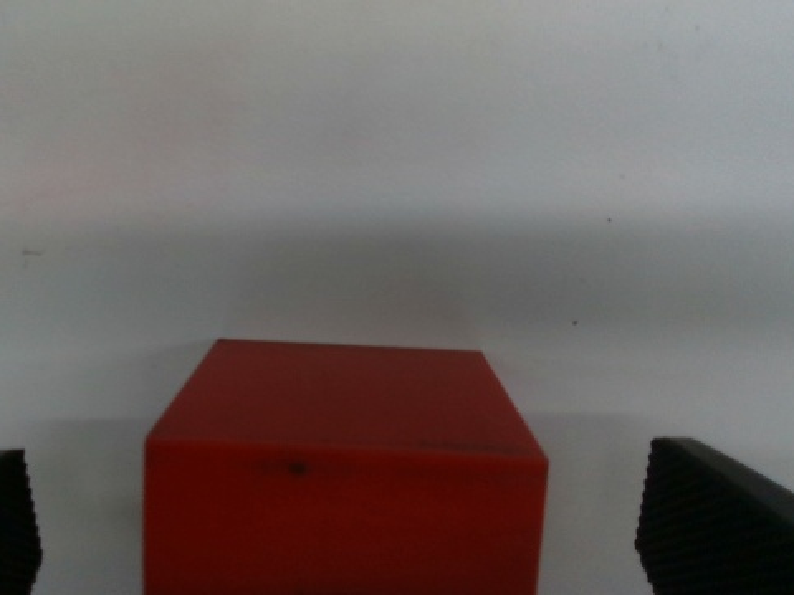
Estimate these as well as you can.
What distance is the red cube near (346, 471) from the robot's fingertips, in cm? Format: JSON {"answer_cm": 1.8}
